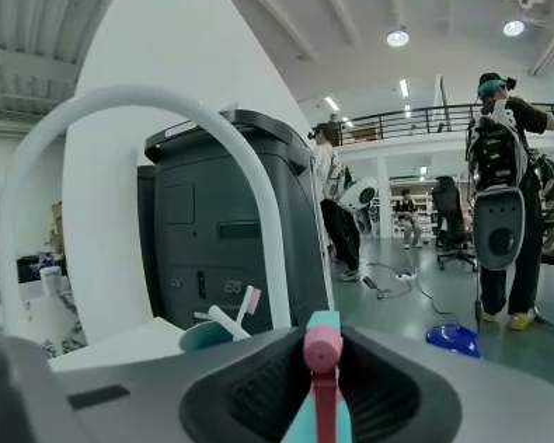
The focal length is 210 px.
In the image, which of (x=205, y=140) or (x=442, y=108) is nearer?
(x=205, y=140)

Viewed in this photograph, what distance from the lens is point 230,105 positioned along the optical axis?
2.009m

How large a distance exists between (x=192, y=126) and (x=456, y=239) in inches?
98.96

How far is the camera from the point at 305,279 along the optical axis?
2.142ft

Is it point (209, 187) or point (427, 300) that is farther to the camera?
point (427, 300)

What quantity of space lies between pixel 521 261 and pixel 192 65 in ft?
9.033

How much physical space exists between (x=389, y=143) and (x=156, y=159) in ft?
17.058

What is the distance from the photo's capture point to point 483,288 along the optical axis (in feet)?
2.798

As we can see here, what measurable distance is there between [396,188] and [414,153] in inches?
41.41

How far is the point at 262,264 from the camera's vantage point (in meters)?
0.570

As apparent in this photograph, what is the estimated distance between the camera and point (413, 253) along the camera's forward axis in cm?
284.7

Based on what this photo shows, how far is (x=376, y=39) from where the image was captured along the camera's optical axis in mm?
3827

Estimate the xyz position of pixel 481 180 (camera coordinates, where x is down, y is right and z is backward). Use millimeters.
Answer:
(-237, 1060, -777)

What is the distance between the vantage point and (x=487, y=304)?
2.666 ft

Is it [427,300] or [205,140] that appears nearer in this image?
[205,140]

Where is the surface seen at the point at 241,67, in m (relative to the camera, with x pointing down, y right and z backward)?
(-1.735, -0.475, -2.185)

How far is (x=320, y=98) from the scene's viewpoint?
5590 millimetres

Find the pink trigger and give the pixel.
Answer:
(324, 415)
